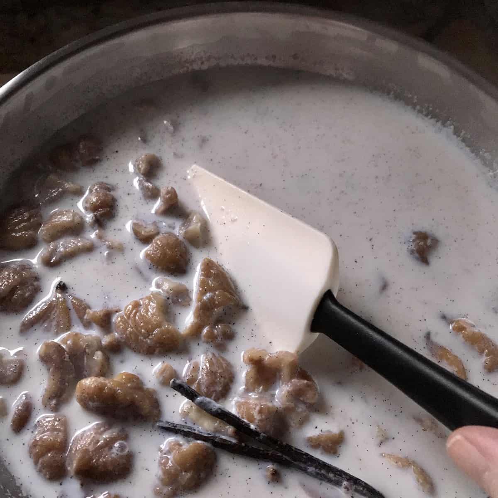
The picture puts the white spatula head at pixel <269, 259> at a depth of 29 cm.
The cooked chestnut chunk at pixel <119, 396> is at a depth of 26 cm.
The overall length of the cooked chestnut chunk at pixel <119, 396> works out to 3 cm.
